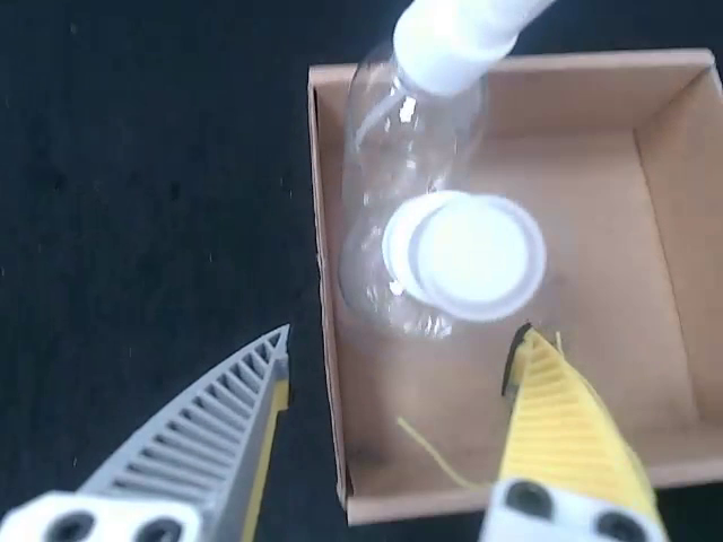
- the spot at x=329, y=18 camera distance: 10 in
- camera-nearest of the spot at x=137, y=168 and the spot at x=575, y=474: the spot at x=575, y=474
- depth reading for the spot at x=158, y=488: 3 in
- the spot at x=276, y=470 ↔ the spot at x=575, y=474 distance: 6 in
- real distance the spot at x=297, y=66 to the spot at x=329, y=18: 1 in
